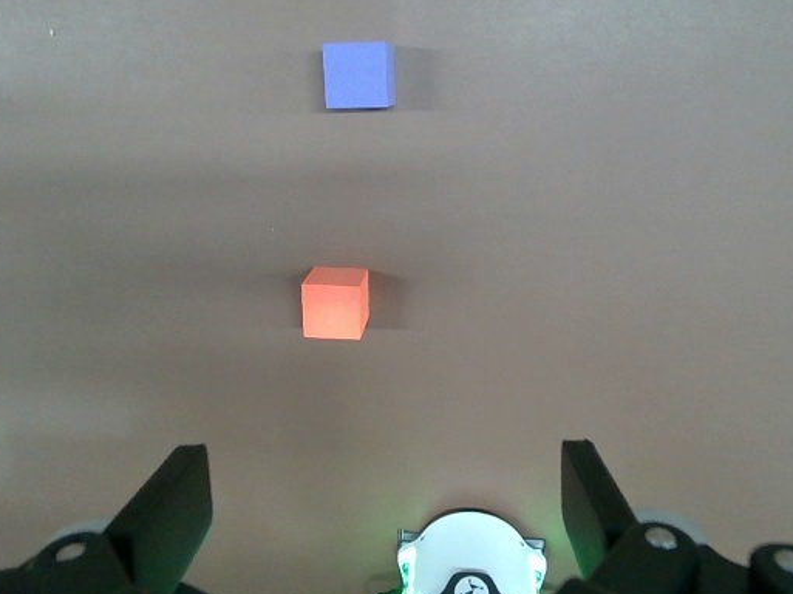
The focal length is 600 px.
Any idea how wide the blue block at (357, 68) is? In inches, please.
Roughly 2.6 inches

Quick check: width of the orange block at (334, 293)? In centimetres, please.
Roughly 7.0 centimetres

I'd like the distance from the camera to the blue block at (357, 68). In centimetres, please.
Roughly 55.7 centimetres

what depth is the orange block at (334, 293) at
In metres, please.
Roughly 0.624 metres

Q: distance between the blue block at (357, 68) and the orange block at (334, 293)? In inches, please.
Roughly 9.0 inches

